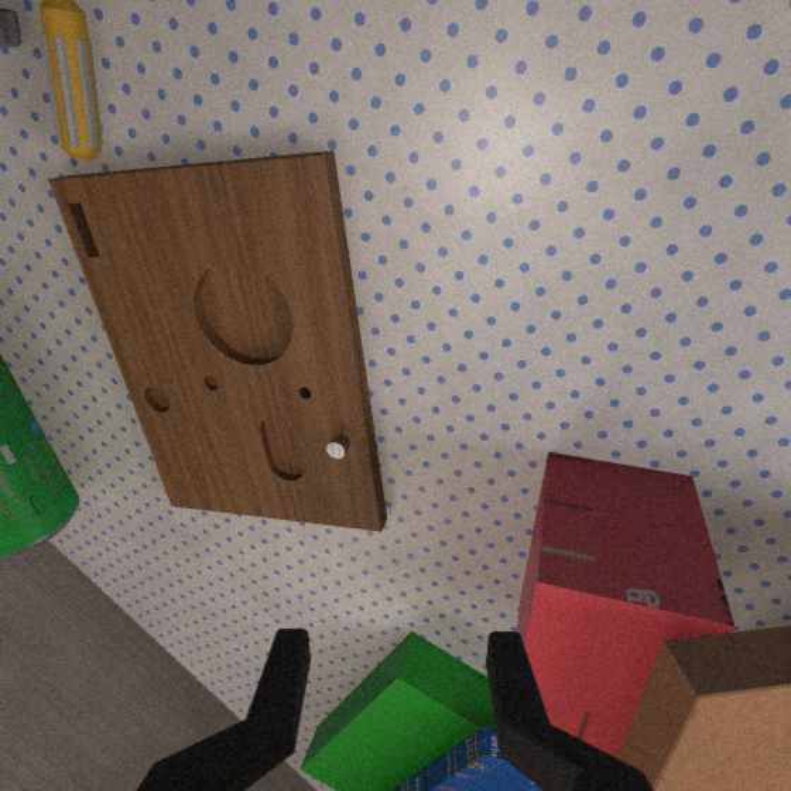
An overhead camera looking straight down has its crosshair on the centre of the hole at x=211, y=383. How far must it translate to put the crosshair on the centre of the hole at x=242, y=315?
4 cm.
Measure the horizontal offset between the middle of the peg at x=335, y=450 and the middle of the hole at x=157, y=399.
8 cm.
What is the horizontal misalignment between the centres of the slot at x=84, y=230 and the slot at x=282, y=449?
11 cm.
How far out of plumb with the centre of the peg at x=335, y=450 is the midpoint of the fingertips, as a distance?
5 cm.
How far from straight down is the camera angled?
34 deg.
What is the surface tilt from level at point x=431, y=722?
0 deg.
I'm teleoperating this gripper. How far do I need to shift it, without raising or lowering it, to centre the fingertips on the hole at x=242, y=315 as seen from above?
10 cm.
